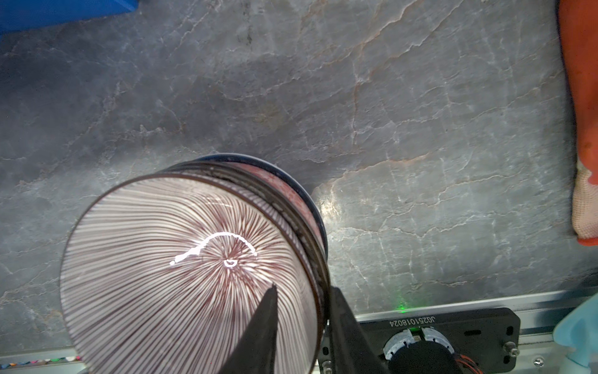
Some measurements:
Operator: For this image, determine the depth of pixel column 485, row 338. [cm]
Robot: Close to 21.0 cm.
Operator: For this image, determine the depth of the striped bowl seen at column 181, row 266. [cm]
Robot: 12.7 cm, roughly.
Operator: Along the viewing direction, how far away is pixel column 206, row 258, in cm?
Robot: Estimated at 13.0 cm.
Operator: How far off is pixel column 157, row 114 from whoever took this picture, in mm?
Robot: 167 mm or so.
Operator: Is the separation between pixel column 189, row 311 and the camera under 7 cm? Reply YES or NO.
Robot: NO
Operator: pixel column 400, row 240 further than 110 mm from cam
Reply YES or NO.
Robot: YES
